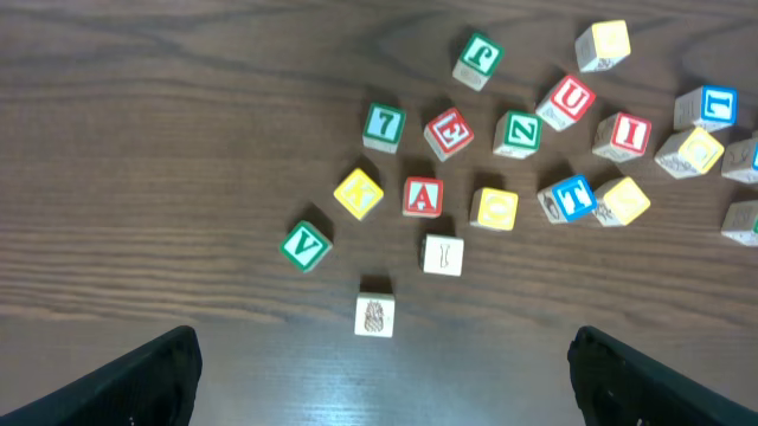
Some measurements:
* **left/right shift for the yellow-topped cube at [495, 202]:** Right by 9 centimeters
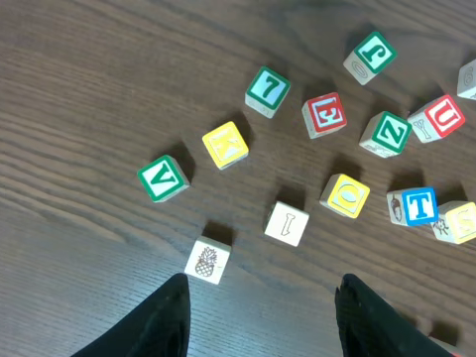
* **left/right shift for the pale pineapple block at [209, 257]:** Left by 4 centimeters
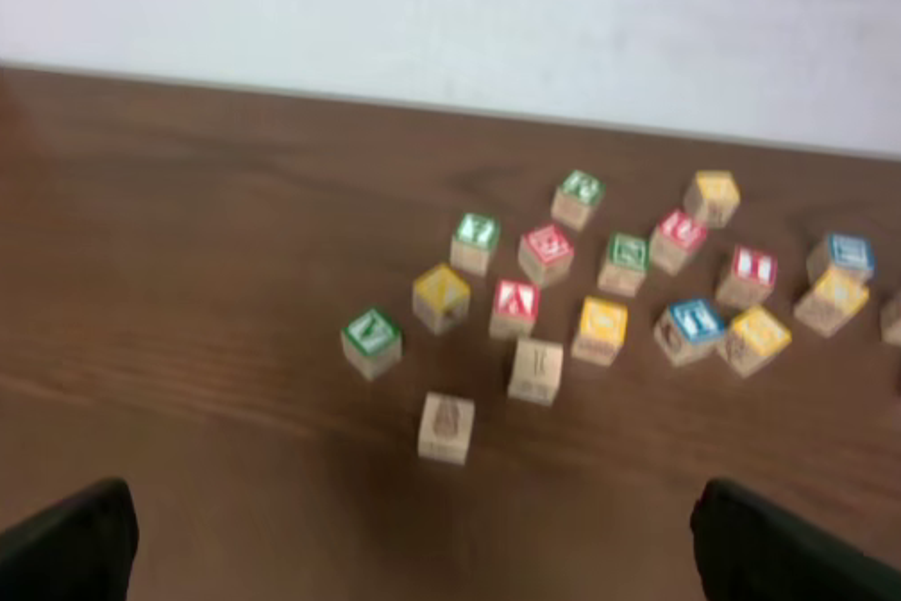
* **left/right shift for the pale pineapple block at [597, 342]:** Right by 13 centimeters
